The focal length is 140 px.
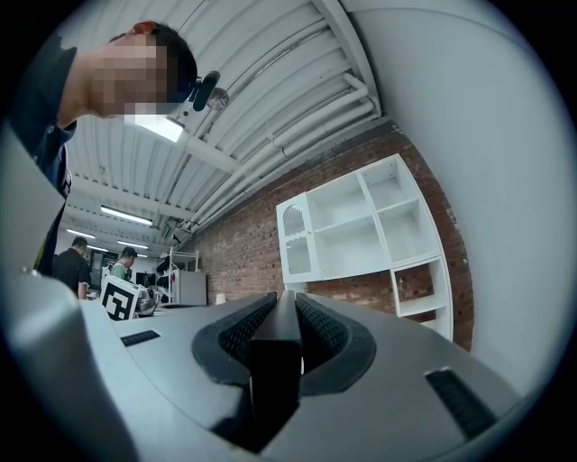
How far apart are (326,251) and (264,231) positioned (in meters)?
0.91

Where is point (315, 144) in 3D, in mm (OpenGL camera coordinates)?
(288, 889, -1297)

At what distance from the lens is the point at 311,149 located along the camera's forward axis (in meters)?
1.34

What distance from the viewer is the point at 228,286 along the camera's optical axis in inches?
76.37

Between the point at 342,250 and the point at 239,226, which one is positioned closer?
the point at 342,250

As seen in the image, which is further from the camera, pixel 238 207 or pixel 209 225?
pixel 209 225

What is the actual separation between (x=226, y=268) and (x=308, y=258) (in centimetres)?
167.7

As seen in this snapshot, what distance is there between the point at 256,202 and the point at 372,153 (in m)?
1.56

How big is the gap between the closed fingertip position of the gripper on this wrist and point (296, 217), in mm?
954

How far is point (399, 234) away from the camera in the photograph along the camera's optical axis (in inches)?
31.51

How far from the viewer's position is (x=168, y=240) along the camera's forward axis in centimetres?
333.8

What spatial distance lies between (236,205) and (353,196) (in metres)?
1.89

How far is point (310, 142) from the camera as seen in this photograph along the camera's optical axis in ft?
4.04

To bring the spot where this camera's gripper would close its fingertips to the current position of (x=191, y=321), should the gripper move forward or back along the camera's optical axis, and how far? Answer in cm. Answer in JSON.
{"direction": "back", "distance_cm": 5.3}

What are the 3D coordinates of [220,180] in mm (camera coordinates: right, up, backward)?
(-1167, 816, -2115)

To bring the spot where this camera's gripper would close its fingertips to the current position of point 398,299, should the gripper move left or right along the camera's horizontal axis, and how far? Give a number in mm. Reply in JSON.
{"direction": "right", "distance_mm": 583}

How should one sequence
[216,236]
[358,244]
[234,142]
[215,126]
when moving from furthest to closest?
1. [216,236]
2. [234,142]
3. [215,126]
4. [358,244]

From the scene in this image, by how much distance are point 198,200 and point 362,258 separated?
3029 millimetres

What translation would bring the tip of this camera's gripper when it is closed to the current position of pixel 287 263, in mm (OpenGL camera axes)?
(-6, -212, -897)

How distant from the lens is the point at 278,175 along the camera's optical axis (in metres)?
1.74

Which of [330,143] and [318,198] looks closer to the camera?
[318,198]

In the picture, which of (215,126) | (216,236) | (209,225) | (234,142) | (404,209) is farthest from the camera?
(209,225)

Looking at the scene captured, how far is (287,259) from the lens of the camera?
1.01m

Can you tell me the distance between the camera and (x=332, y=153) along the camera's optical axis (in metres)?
1.34

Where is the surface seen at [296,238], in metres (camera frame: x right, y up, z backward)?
(0.055, -0.074, -1.005)

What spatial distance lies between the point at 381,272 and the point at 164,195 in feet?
11.69

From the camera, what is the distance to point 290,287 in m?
1.01
